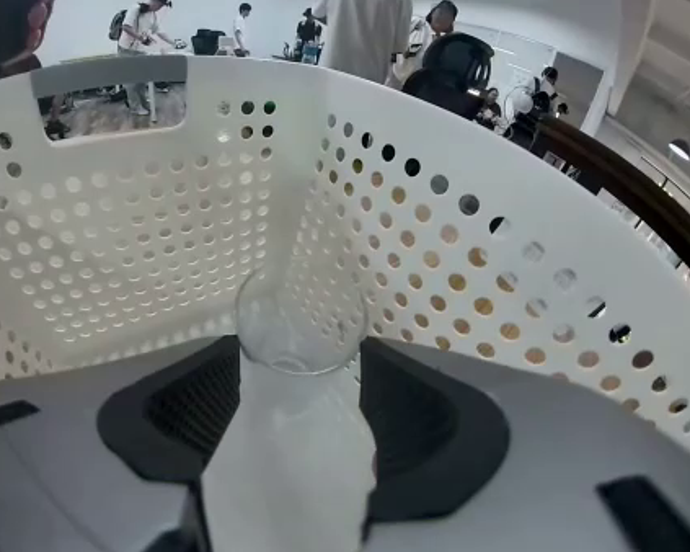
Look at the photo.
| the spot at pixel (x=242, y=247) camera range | 20 cm. |
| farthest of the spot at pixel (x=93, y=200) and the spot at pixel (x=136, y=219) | The spot at pixel (x=136, y=219). |
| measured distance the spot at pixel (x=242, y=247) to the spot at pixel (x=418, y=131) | 16 cm. |
